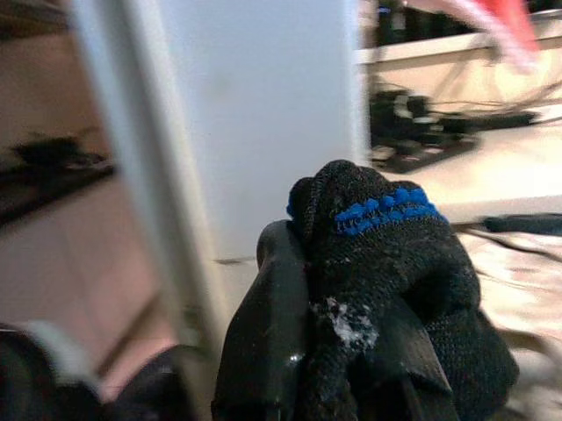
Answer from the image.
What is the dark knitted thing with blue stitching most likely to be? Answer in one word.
sock

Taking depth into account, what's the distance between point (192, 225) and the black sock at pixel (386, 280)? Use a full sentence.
The segment joining point (192, 225) and the black sock at pixel (386, 280) has a length of 9.4 inches.

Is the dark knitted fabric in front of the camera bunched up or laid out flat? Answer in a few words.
bunched up

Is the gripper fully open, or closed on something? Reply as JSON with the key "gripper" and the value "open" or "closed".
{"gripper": "closed"}

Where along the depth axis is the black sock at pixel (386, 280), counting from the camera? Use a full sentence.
The distance from the camera to the black sock at pixel (386, 280) comes out to 2.5 inches.

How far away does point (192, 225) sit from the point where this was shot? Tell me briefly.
Point (192, 225) appears at a camera distance of 11.2 inches.

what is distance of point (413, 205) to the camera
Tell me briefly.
Point (413, 205) lies at roughly 3.1 inches from the camera.

